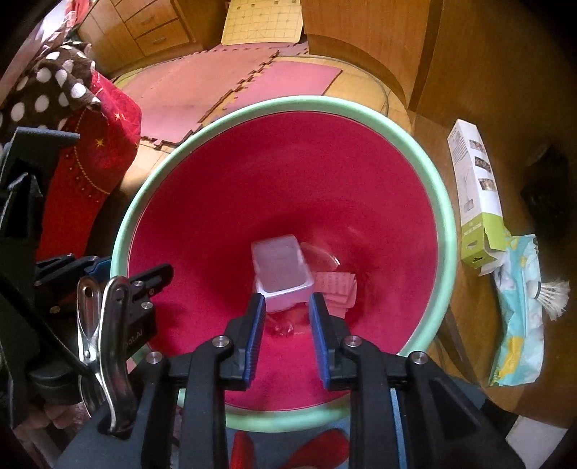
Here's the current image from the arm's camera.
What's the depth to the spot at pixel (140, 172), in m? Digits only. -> 0.524
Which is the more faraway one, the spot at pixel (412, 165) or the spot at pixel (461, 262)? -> spot at pixel (461, 262)
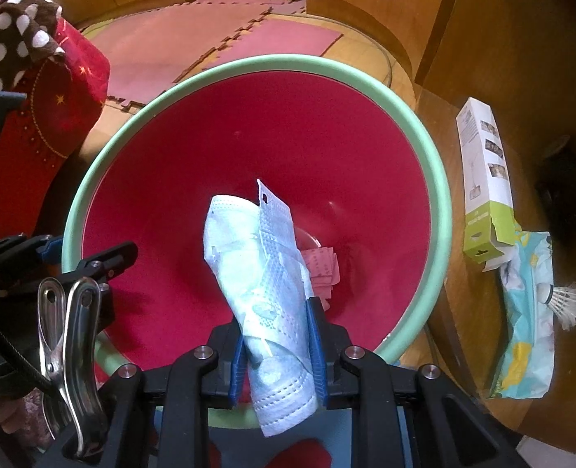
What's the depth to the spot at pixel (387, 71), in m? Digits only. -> 0.494
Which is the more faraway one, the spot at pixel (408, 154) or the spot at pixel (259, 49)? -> spot at pixel (259, 49)
